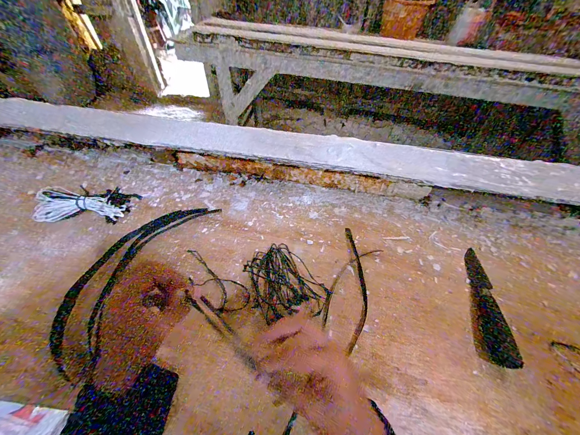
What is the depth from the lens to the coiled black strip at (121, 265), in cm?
41.0
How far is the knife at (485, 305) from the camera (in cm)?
39.8
